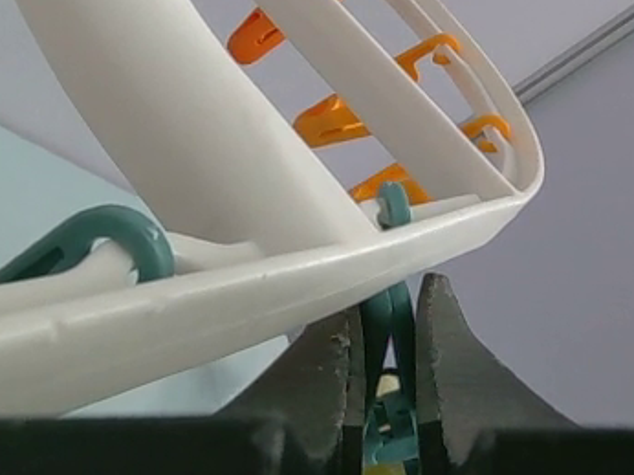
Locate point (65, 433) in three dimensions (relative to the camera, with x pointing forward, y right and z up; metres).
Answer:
(0.037, -0.012, -0.010)

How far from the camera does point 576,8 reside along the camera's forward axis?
95.3 cm

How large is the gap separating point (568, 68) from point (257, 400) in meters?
1.06

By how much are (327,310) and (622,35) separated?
1.04 metres

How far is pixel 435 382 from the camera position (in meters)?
0.09

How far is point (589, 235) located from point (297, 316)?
3.034 feet

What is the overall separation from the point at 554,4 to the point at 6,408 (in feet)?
3.25

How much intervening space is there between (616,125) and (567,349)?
0.33 m

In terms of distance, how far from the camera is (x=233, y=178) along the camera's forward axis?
4.42 inches

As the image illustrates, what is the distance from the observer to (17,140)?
2.812ft

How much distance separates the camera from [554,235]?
3.226 ft

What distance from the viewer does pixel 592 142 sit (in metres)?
1.00

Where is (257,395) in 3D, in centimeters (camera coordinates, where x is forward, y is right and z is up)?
(8.7, -0.7, -1.9)

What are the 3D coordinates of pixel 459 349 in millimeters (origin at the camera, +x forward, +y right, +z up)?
(99, 20, -16)

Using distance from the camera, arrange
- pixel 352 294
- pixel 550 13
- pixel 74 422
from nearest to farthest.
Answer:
pixel 74 422 < pixel 352 294 < pixel 550 13

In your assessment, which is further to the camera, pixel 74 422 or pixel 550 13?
pixel 550 13

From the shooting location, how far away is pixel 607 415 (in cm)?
86.7

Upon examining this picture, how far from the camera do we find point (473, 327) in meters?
1.01

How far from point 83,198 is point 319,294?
0.84m

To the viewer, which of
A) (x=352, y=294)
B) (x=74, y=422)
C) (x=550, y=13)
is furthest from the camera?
(x=550, y=13)

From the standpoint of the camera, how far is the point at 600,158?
98.1 cm
